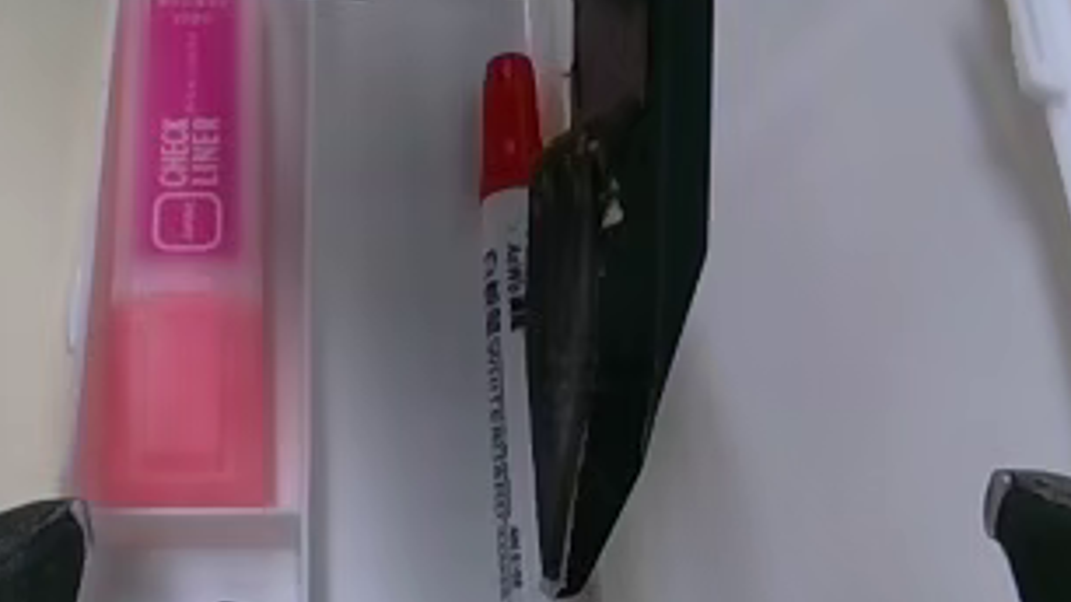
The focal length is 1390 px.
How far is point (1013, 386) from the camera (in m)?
0.158
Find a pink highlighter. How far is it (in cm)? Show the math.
Position in the image: (180, 288)
Opposite edges: (99, 250), (264, 250)
Apparent size = 264 - 99 = 165 px
Real size ~ 2.7 cm
Distance = focal length * real size / apparent size = 1390 * 2.7 / 165 = 22.7 cm
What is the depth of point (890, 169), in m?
0.183
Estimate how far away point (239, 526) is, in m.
0.222
